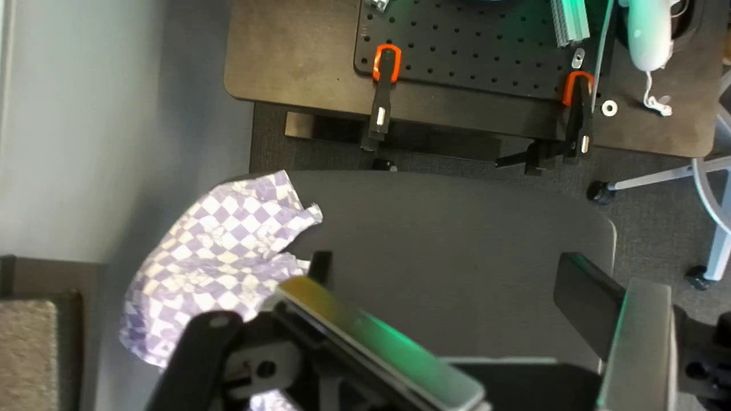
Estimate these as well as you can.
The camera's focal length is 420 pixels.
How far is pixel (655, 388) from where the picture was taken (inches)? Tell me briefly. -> The z-distance from the camera to pixel (655, 388) is 2.9 in.
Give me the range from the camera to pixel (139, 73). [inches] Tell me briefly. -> The camera sees pixel (139, 73) at a depth of 20.3 in.
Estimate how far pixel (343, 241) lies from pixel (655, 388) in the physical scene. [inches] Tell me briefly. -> As the crow flies, pixel (655, 388) to pixel (343, 241) is 16.5 in.
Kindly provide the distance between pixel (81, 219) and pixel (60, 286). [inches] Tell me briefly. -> Going straight from pixel (81, 219) to pixel (60, 286) covers 4.9 in.
